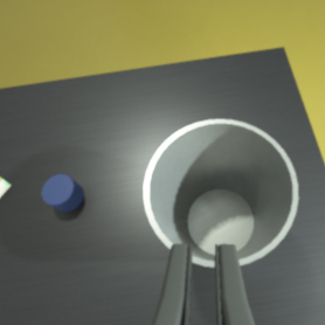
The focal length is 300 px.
Input: Does the end effector need a leftward or rightward shift to align with the cylinder at pixel (62, 193)? Answer in JSON.
Output: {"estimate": "left"}
Input: Would you say the cup at pixel (221, 191) is less than 10 cm from the gripper's fingertips? Answer in JSON.
Output: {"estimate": false}
Input: If we only count the gripper's forward direction, how far is the cylinder at pixel (62, 193) from the fingertips? (Unit: centimetres) Answer in JSON.
Output: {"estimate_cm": 11.3}
